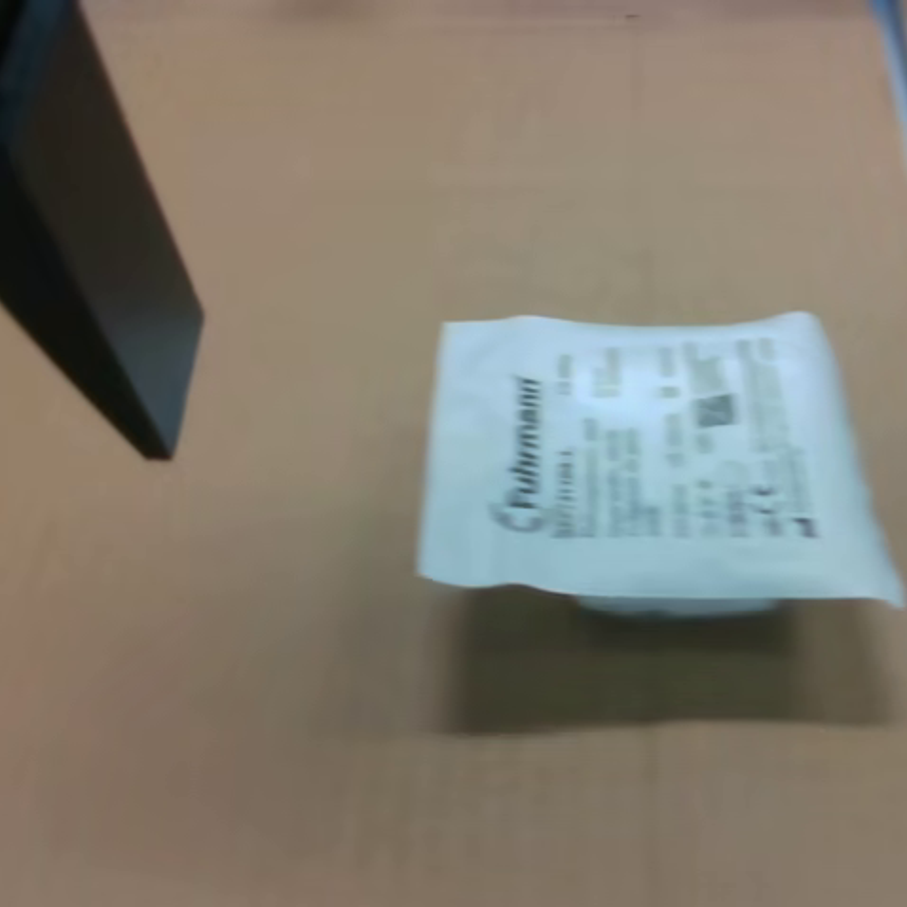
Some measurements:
### How wide does the hand have to open to take the packet?
Close to 0.086 metres.

### Find the depth of the packet.
Somewhere near 0.232 metres.

